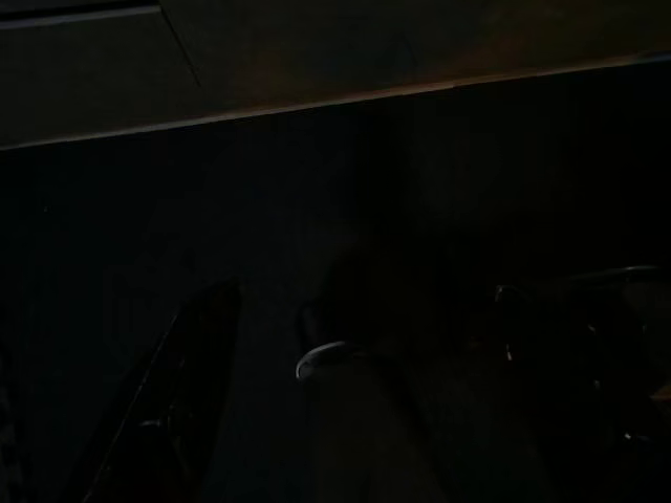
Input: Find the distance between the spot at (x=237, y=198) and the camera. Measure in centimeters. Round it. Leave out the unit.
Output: 62
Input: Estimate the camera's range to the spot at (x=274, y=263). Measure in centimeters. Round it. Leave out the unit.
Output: 62
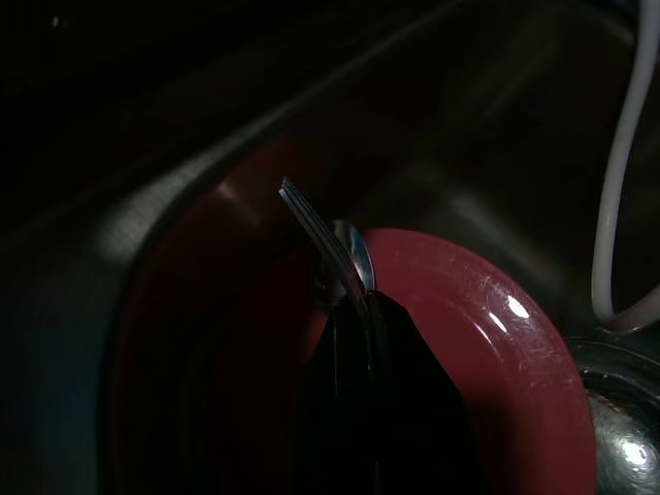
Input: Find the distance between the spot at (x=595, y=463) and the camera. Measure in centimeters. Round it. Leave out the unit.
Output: 21
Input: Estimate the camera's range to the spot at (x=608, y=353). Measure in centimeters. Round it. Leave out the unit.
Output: 30
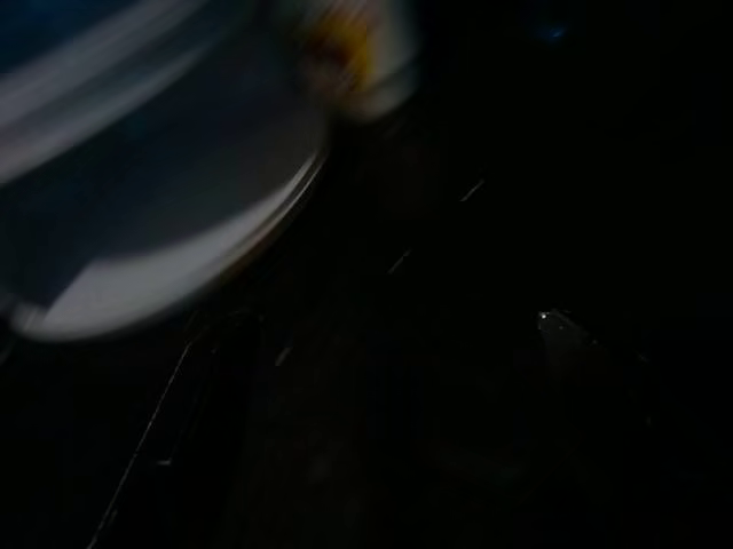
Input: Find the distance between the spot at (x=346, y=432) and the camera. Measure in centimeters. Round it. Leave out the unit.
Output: 15
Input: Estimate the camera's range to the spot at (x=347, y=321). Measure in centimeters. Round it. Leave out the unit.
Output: 19
